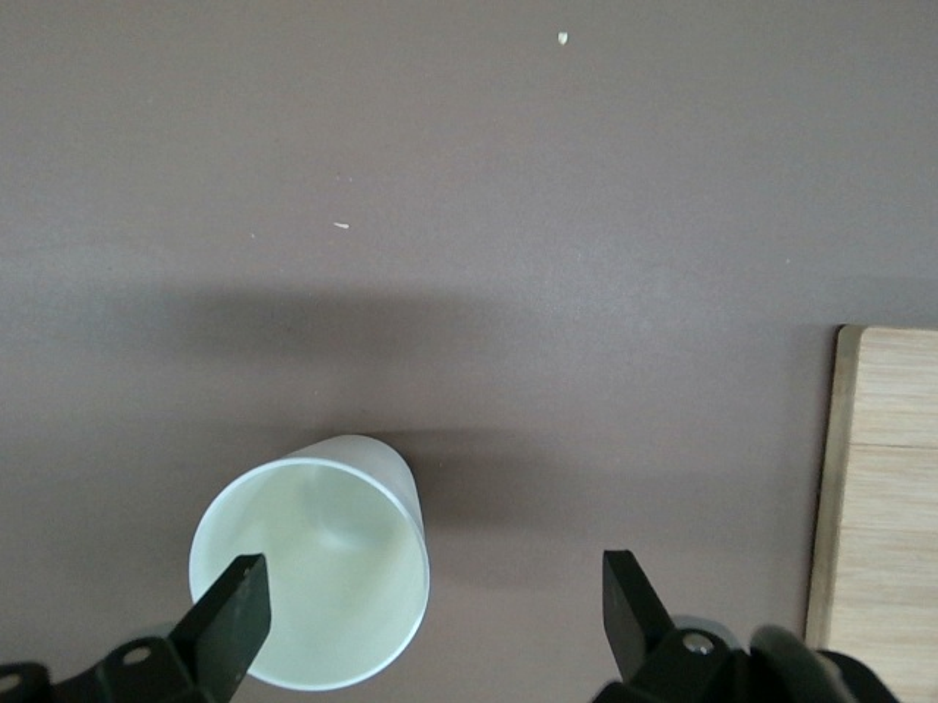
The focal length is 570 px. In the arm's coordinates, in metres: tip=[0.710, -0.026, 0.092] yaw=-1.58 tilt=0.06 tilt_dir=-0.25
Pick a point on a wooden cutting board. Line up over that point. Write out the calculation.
Wooden cutting board: at (874, 574)
Spot straight below the gripper: (443, 473)
Error right in the picture ≈ 0.192 m
Error up in the picture ≈ -0.047 m
Picture right, in the arm's axes = (cos(yaw), sin(yaw)) = (cos(-1.58), sin(-1.58)) = (-0.009, -1.000)
Picture up, in the arm's axes = (-sin(yaw), cos(yaw)) = (1.000, -0.009)
Move = error right × picture right + error up × picture up = 0.192 × (-0.009, -1.000) + (-0.047) × (1.000, -0.009) = (-0.049, -0.192) m
New position = tip + move = (0.710, -0.026) + (-0.049, -0.192) = (0.661, -0.218) m
Distance to move = √((-0.049)² + (-0.192)²) = 0.198 m
Already lined up (within 0.02 m)? 0.198 ≥ 0.02, so no
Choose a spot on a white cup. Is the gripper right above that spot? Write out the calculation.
White cup: at (330, 511)
Spot straight below the gripper: (443, 473)
Error right in the picture ≈ -0.051 m
Error up in the picture ≈ -0.016 m
Picture right, in the arm's axes = (cos(yaw), sin(yaw)) = (cos(-1.58), sin(-1.58)) = (-0.009, -1.000)
Picture up, in the arm's axes = (-sin(yaw), cos(yaw)) = (1.000, -0.009)
Move = error right × picture right + error up × picture up = -0.051 × (-0.009, -1.000) + (-0.016) × (1.000, -0.009) = (-0.016, 0.051) m
New position = tip + move = (0.710, -0.026) + (-0.016, 0.051) = (0.694, 0.025) m
Distance to move = √((-0.016)² + 0.051²) = 0.053 m
Lined up (within 0.02 m)? 0.053 ≥ 0.02, so no
